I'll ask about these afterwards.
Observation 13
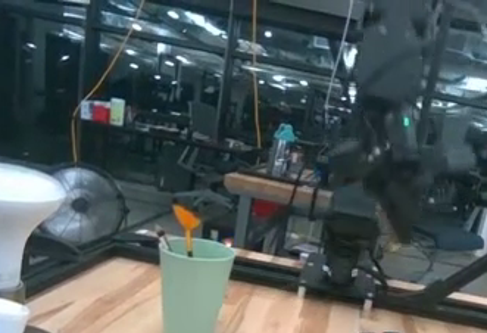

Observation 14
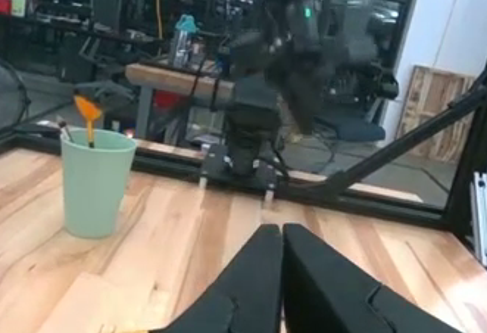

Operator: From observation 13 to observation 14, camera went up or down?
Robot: Down
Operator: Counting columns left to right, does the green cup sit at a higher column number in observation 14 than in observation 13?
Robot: No
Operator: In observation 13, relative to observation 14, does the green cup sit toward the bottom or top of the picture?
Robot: Bottom
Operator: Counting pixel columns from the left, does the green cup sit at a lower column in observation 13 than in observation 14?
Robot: No
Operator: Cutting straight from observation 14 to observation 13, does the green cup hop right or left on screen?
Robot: Right
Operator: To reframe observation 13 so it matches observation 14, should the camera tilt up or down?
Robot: Down
